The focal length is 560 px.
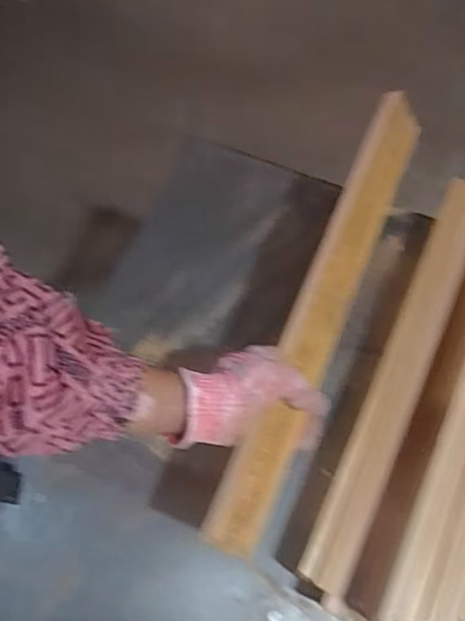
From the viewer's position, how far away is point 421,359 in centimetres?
59.0

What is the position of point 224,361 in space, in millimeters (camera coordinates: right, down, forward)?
(-2, 47, 483)

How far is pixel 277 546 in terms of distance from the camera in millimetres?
568

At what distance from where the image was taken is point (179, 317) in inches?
26.76

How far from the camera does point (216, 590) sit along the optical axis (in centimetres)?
55.9

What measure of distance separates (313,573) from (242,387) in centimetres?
20.0

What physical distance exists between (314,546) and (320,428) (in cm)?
11.2

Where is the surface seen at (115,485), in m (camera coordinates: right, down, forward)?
(-0.117, 0.189, 0.601)

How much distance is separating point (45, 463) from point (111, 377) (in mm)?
242

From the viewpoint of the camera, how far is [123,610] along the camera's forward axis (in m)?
0.561

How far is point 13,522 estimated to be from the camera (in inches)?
23.41

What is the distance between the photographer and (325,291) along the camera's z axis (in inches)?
21.18

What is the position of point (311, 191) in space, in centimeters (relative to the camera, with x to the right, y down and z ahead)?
(11.0, -14.9, 73.0)

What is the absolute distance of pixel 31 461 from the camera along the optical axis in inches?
23.91

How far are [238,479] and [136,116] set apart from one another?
1.416 metres

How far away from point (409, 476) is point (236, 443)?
0.184 meters

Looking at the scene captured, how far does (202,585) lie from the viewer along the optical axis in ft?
1.847
